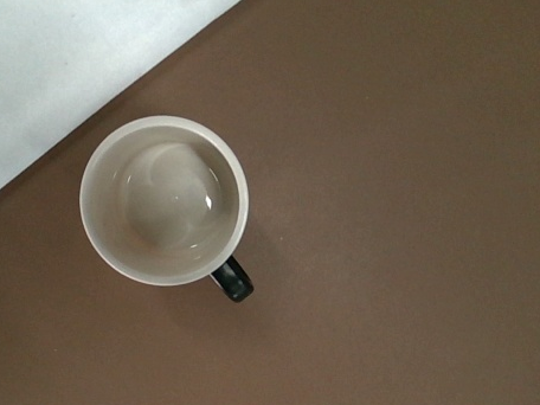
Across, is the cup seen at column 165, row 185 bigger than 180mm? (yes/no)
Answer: no
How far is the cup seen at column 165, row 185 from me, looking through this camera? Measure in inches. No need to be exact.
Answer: 13
